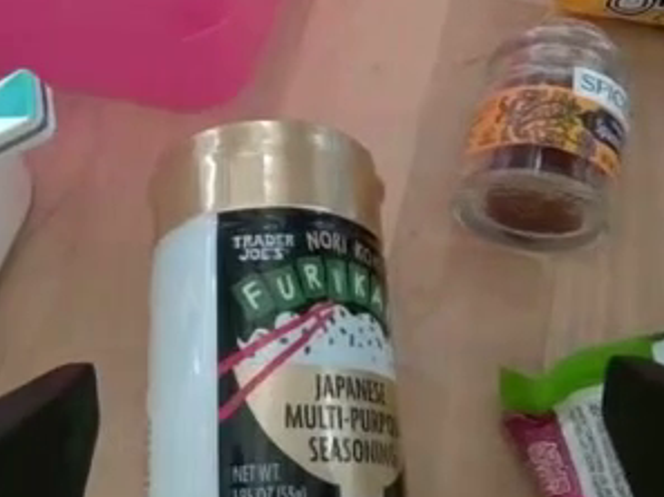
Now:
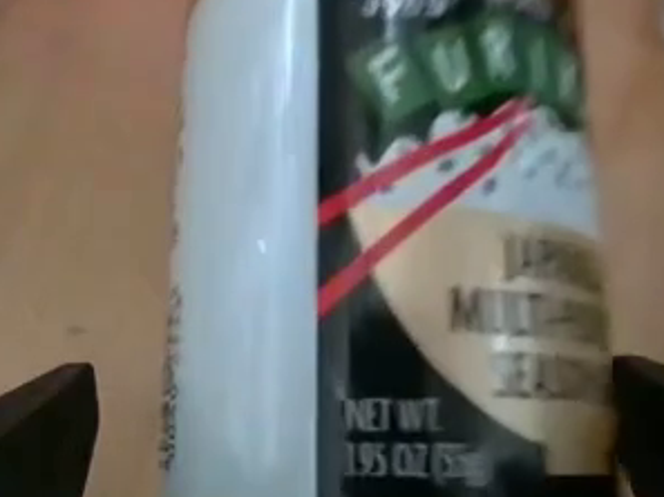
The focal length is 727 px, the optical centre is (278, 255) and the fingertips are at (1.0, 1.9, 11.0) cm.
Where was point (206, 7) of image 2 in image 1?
[162, 251]
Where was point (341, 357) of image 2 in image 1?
[229, 444]
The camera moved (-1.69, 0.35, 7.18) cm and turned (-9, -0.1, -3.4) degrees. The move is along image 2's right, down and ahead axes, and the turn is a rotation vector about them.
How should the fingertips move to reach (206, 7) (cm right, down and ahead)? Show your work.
In image 1: (162, 251)
Lens distortion: small
Corrected for the turn = (162, 251) rotated by (9, 0.1, 3.4) degrees = (166, 129)
Disparity in y = 129 - 7 = 122 px
Pixels from centre = 129 - 255 = -126 px
Depth = (focal length * move down - pixels from centre * move ahead) / disparity = (727 * 0.35 - (-126) * 7.18) / 122 = (254.45 - (-904.68)) / 122 = 1159.13 / 122 = 9.5 cm
Right of the camera = (x - centre x) * depth / focal length = (206 - 278) * 9.5 / 727 = -0.9 cm
Down from the camera = (y - centre y) * depth / focal length = (7 - 255) * 9.5 / 727 = -3.2 cm
Offset = (right, down, depth) - fingertips = (-0.9, -3.2, 9.5) - (1.0, 1.9, 11.0) = (-1.9, -5.1, -1.5) cm
Is that point where the fingertips would close? no
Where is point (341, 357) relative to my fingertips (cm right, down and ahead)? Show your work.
In image 1: (229, 444)
Lens distortion: small
Corrected for the turn = (229, 444) rotated by (9, 0.1, 3.4) degrees = (224, 323)
Disparity in x = 224 - 341 = -117 px
Pixels from centre = 224 - 278 = -54 px
Depth = (focal length * move right - pixels from centre * move ahead) / disparity = (727 * (-1.69) - (-54) * 7.18) / (-117) = (-1228.63 - (-387.72)) / (-117) = -840.91 / (-117) = 7.2 cm
Right of the camera = (x - centre x) * depth / focal length = (341 - 278) * 7.2 / 727 = 0.6 cm
Down from the camera = (y - centre y) * depth / focal length = (357 - 255) * 7.2 / 727 = 1.0 cm
Offset = (right, down, depth) - fingertips = (0.6, 1.0, 7.2) - (1.0, 1.9, 11.0) = (-0.4, -0.9, -3.8) cm
Is that point where the fingertips would close? no
